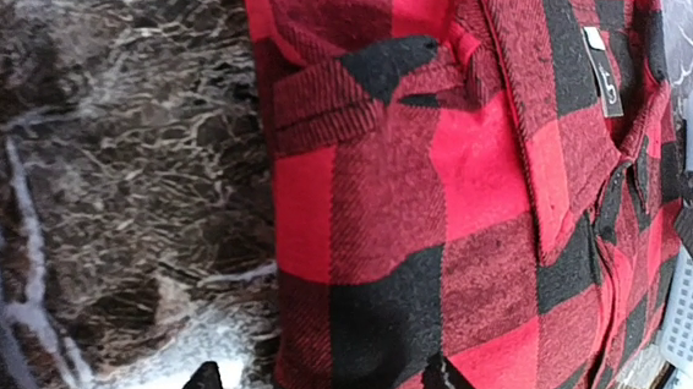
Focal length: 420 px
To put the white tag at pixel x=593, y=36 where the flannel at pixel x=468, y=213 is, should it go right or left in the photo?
left
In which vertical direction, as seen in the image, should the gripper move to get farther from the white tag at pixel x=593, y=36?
down
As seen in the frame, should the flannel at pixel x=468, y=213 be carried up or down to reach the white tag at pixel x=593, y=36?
up
